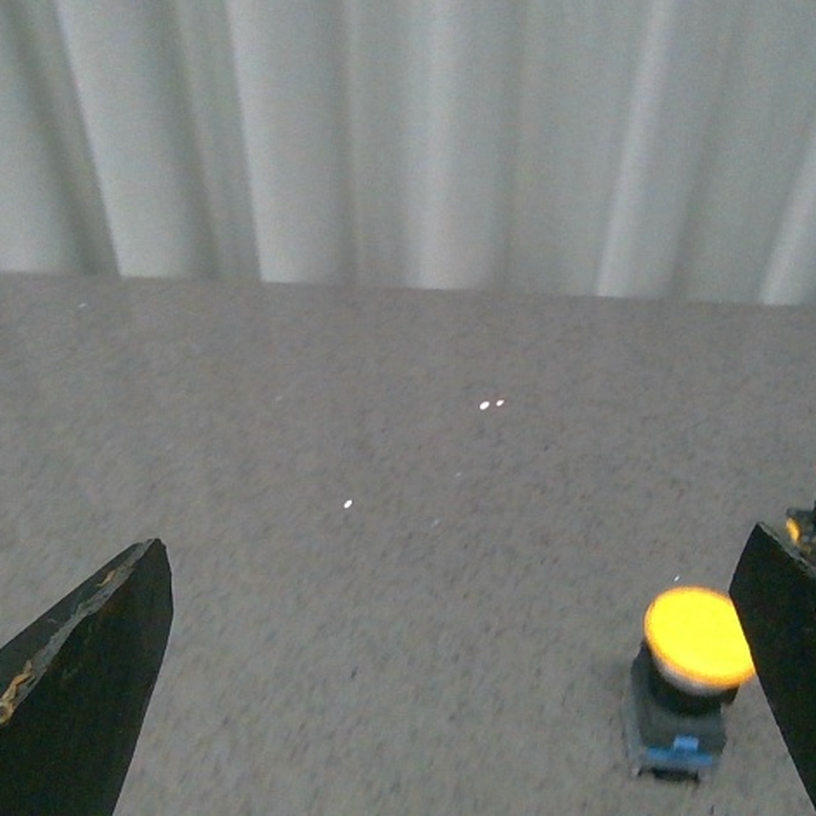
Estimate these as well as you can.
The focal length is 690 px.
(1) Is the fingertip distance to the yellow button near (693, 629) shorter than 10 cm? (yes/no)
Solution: no
